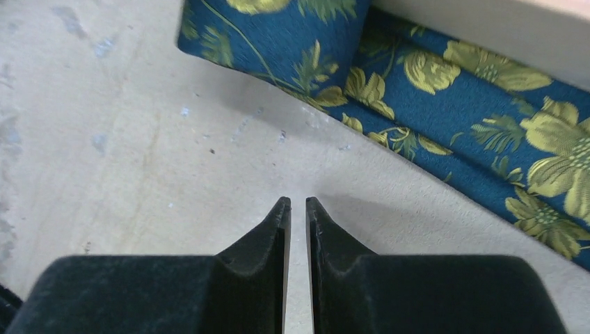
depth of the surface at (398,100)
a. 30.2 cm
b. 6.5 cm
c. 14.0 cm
c. 14.0 cm
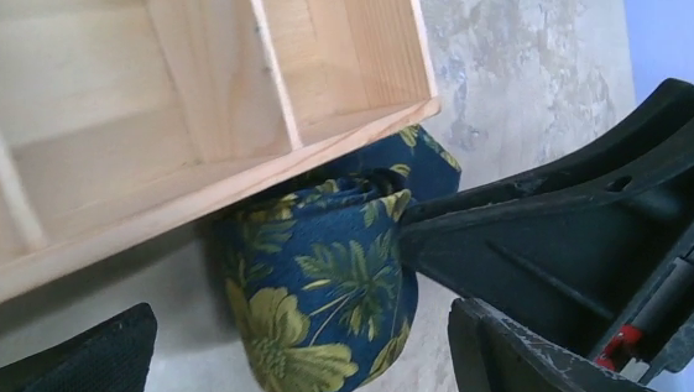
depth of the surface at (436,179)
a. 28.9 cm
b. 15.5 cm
a. 28.9 cm
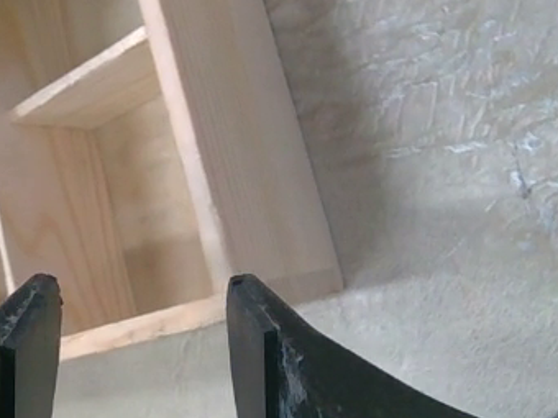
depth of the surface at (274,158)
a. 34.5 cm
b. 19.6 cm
b. 19.6 cm
